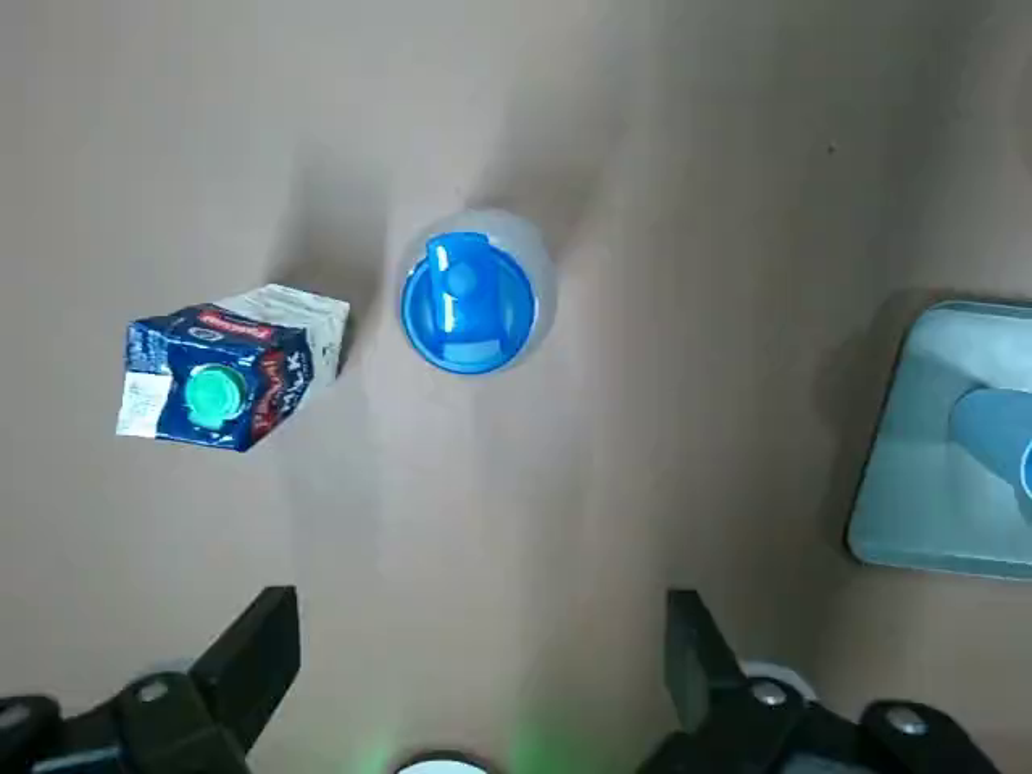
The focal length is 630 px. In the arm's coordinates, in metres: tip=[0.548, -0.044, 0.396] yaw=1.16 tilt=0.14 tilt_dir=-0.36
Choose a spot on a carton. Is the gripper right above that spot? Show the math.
Carton: at (236, 389)
Where the gripper would land: (513, 334)
Error right in the image: about -0.156 m
Error up in the image: about 0.002 m
Image right, in the arm's axes = (cos(yaw), sin(yaw)) = (cos(1.16), sin(1.16)) = (0.399, 0.917)
Image up, in the arm's axes = (-sin(yaw), cos(yaw)) = (-0.917, 0.399)
Move = error right * image right + error up * image up = -0.156 * (0.399, 0.917) + 0.002 * (-0.917, 0.399) = (-0.064, -0.142) m
Goal = tip + move = (0.548, -0.044) + (-0.064, -0.142) = (0.484, -0.186) m
Distance to move = sqrt((-0.064)^2 + (-0.142)^2) = 0.156 m
Lined up (within 0.02 m)? 0.156 >= 0.02, so no
